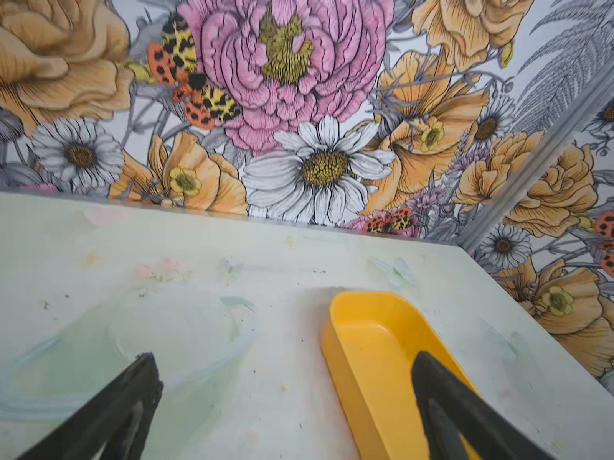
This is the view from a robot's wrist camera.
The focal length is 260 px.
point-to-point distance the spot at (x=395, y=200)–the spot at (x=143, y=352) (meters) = 0.612
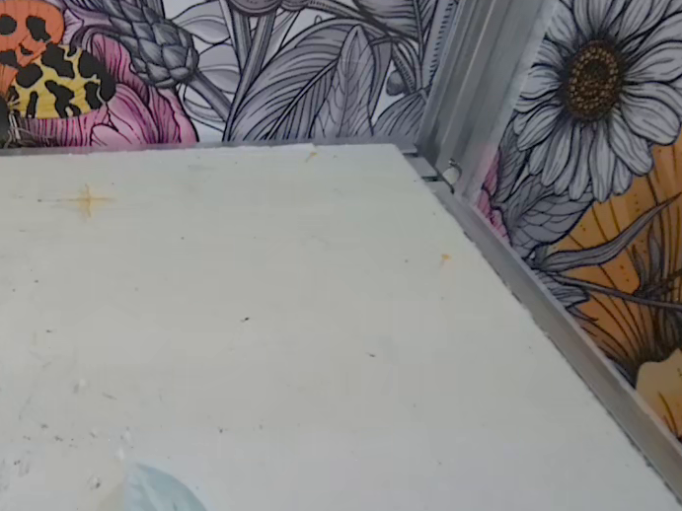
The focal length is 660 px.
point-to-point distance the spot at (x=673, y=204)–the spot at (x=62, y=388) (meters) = 0.307
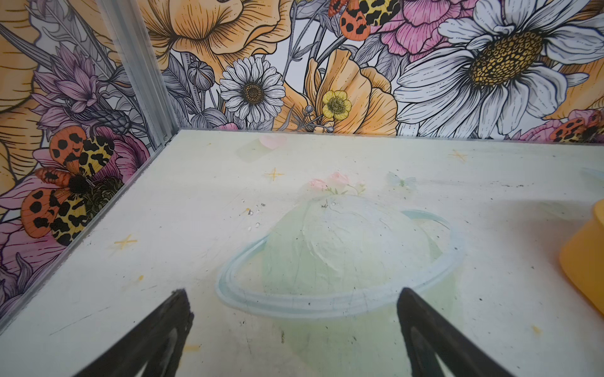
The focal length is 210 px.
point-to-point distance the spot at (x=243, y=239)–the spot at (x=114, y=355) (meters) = 0.186
